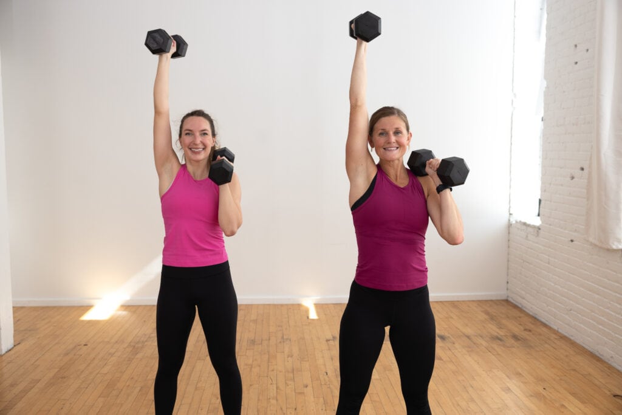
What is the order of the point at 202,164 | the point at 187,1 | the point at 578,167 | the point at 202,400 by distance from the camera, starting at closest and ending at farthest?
the point at 202,164 → the point at 202,400 → the point at 578,167 → the point at 187,1

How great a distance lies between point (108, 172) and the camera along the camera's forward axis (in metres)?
4.52

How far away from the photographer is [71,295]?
462 centimetres

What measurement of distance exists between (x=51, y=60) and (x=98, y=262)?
1.75 meters

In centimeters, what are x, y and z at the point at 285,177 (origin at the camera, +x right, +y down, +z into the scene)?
(-22, -26, 461)

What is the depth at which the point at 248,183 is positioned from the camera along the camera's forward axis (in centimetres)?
460

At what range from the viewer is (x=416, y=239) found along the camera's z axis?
1872mm

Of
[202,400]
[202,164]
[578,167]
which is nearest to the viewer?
[202,164]

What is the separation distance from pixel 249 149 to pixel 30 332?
2.21 metres

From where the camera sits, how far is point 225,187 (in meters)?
2.11

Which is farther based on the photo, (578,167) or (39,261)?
(39,261)

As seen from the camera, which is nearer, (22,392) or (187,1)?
(22,392)

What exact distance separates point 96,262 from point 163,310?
111 inches

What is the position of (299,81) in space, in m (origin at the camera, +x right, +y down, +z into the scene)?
(-0.10, -1.08, 4.54)

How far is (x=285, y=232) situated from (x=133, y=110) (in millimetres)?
1659

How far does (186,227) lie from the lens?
2.13m

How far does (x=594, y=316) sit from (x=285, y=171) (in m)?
2.59

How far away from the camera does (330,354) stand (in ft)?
11.5

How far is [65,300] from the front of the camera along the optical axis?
4.60m

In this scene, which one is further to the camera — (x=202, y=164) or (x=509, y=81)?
(x=509, y=81)

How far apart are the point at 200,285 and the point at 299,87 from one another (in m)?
2.79

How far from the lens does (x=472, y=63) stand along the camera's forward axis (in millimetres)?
4590

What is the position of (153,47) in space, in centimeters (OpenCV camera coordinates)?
(-67, -68, 224)
